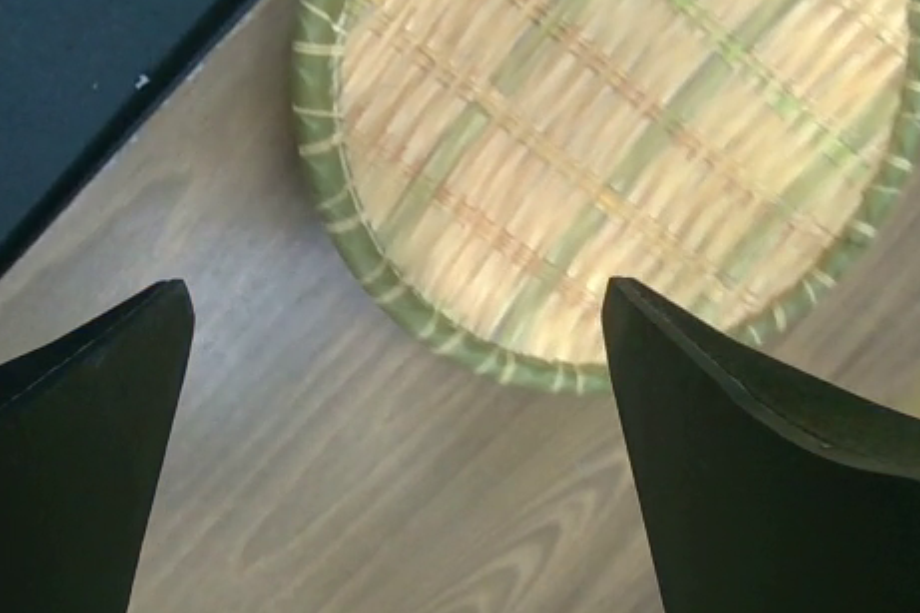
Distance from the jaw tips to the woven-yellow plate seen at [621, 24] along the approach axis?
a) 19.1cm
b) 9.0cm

b)

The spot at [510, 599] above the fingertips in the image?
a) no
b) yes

a)

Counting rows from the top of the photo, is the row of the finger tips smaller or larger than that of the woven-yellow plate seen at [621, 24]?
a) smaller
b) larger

b)

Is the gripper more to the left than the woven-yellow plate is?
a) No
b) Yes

b)

